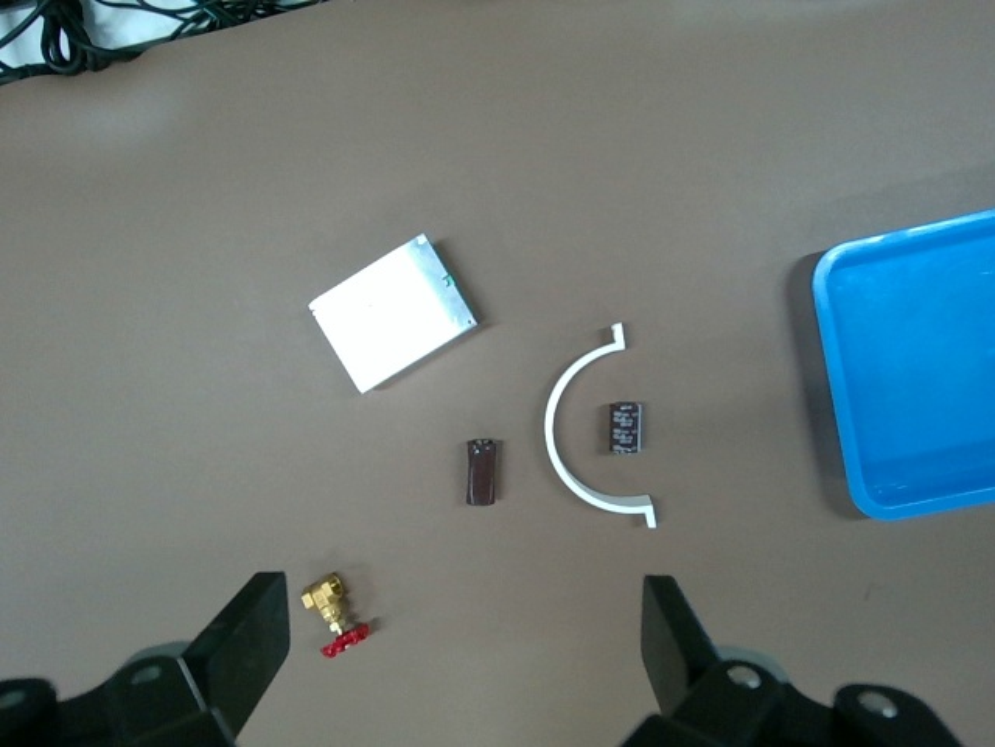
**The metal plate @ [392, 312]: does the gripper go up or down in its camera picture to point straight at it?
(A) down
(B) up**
(B) up

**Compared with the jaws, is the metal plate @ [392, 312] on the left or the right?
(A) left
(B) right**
(A) left

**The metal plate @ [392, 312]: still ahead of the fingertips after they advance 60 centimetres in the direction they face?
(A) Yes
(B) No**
(B) No

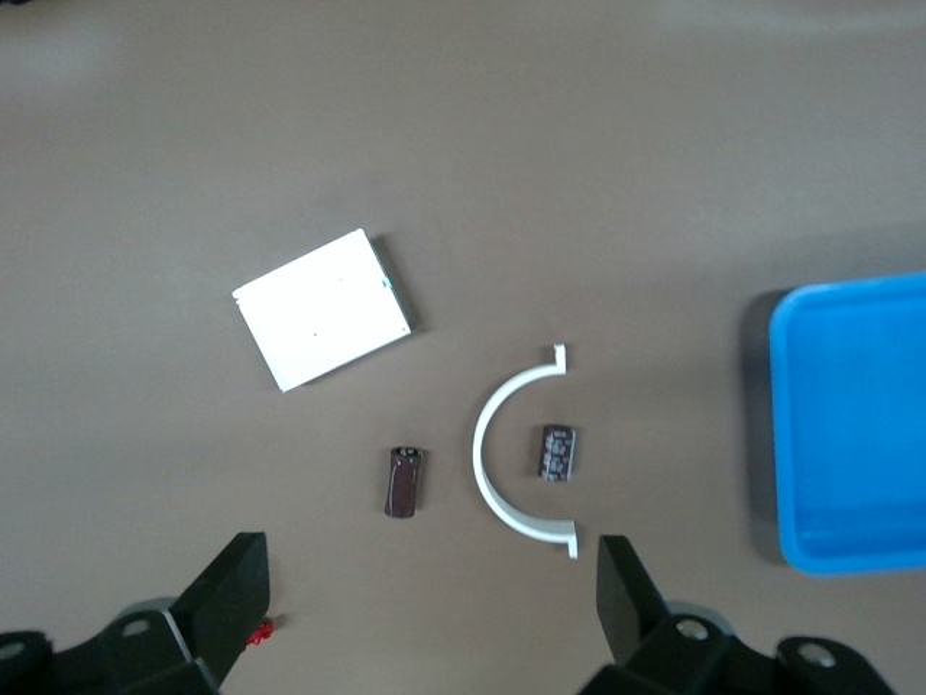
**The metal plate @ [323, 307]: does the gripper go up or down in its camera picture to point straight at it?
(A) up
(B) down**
(A) up

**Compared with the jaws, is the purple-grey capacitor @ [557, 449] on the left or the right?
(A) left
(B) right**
(B) right

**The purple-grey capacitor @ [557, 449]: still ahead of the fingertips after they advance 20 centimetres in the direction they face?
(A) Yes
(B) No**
(A) Yes

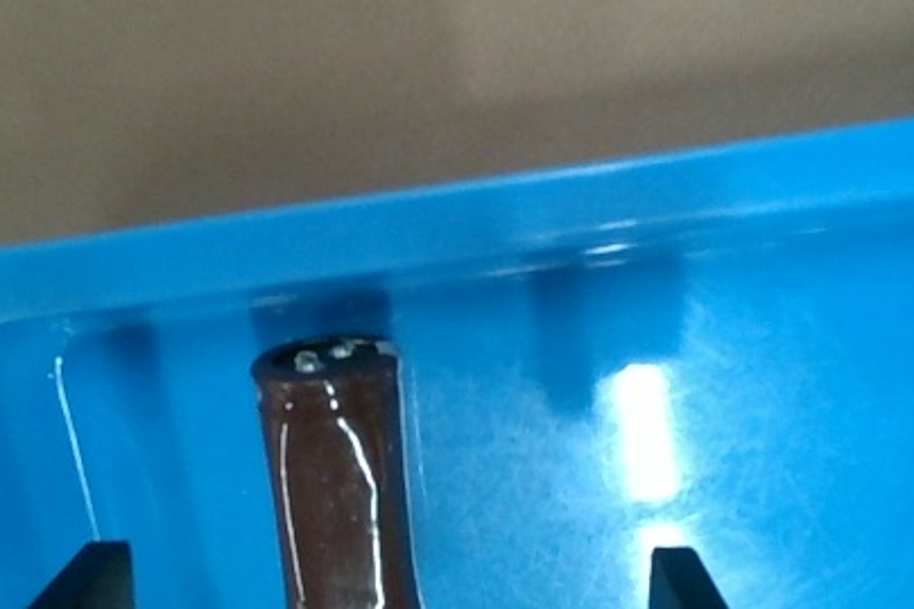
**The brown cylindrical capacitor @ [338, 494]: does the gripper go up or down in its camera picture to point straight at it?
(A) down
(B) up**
(B) up

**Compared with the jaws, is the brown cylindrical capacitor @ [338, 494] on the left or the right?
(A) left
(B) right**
(A) left

